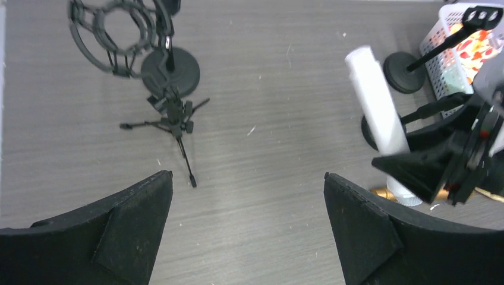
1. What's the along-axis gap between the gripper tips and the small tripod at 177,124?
7.9 inches.
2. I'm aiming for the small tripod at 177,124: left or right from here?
Left.
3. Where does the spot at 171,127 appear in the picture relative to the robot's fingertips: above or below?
Above.
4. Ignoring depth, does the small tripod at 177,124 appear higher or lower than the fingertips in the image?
Higher.
